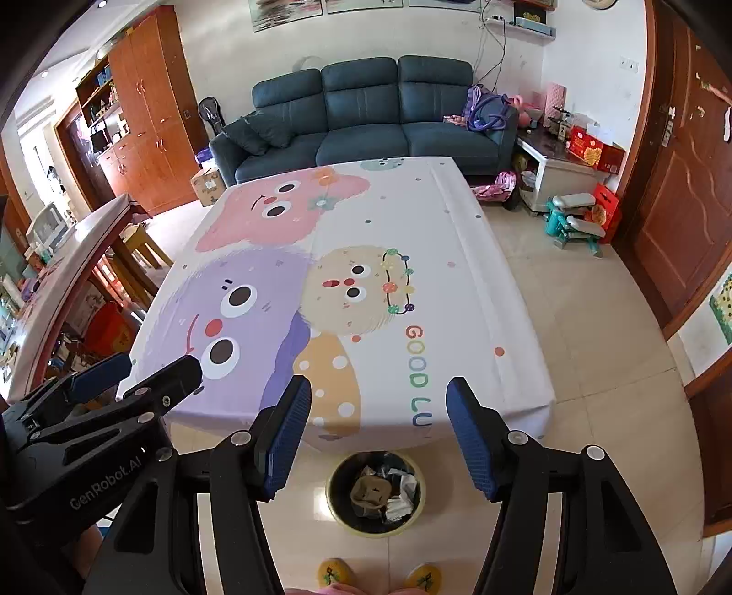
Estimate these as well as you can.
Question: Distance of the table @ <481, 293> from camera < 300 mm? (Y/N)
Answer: N

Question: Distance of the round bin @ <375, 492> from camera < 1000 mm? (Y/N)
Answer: Y

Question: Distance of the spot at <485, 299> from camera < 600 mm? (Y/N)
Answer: Y

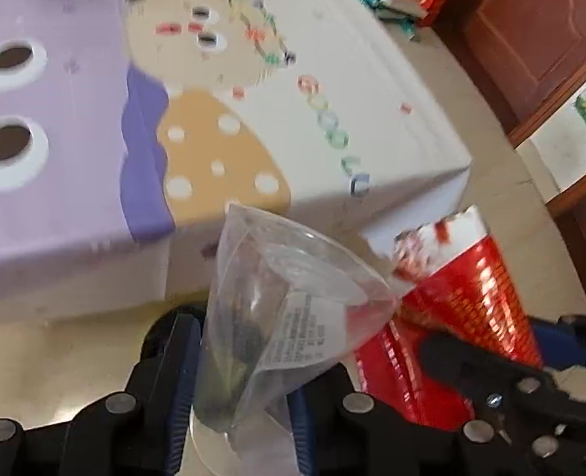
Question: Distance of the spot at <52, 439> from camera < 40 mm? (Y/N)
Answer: N

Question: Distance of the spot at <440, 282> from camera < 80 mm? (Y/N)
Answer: N

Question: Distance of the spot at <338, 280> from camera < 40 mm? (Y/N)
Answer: N

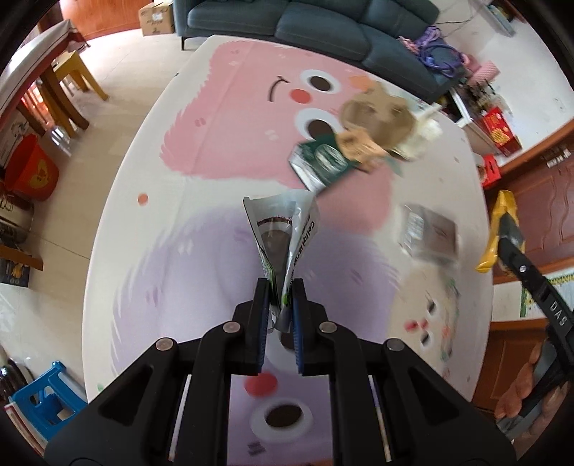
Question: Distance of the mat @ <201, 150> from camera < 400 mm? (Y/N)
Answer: Y

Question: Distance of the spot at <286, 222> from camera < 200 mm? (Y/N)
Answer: Y

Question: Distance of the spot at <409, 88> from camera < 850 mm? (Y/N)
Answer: N

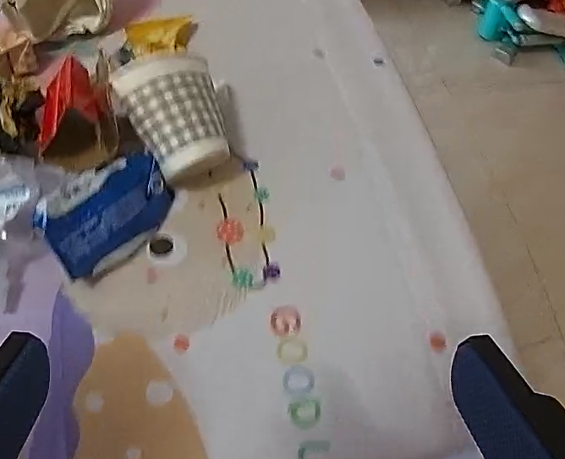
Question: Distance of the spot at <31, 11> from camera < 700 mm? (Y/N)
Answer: Y

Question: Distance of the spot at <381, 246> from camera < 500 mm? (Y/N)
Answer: Y

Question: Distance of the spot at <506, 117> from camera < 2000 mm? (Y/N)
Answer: Y

